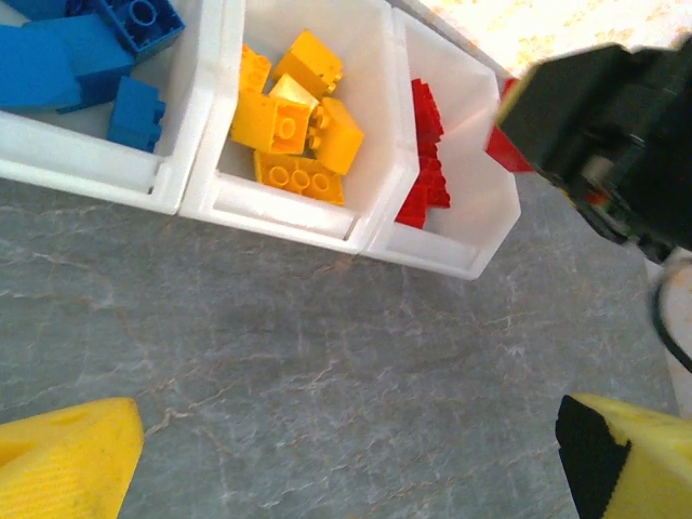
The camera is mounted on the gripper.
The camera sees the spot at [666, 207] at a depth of 0.166m.
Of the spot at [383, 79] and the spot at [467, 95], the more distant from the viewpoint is the spot at [467, 95].
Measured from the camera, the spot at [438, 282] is 0.371m away.
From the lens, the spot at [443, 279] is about 0.376m away.
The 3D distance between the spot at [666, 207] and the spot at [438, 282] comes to 0.213m.
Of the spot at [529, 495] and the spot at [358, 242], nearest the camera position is the spot at [358, 242].
